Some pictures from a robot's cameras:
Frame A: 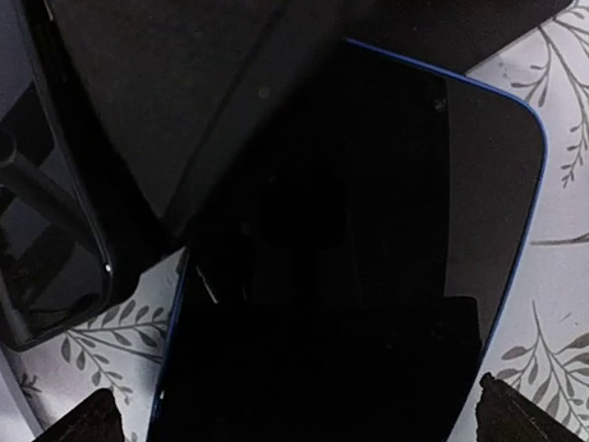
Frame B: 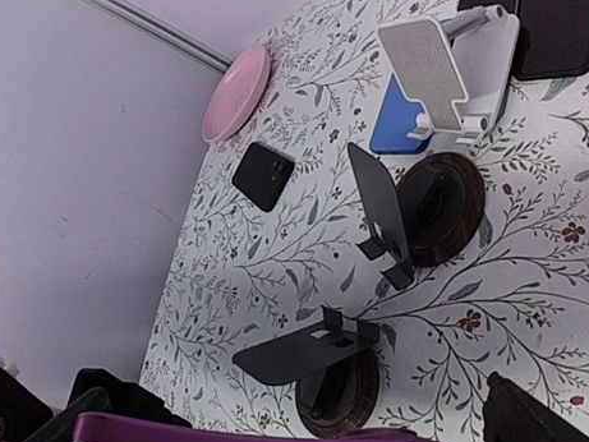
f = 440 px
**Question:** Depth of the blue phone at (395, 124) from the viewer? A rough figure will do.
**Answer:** 15 inches

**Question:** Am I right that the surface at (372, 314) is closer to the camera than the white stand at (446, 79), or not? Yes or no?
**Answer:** No

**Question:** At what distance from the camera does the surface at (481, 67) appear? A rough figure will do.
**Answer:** 12 inches

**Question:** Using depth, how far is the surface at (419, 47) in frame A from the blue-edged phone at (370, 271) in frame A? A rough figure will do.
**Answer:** 2 inches

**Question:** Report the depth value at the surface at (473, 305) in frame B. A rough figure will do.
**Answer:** 11 inches

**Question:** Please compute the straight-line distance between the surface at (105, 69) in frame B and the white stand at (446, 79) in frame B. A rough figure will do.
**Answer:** 29 inches

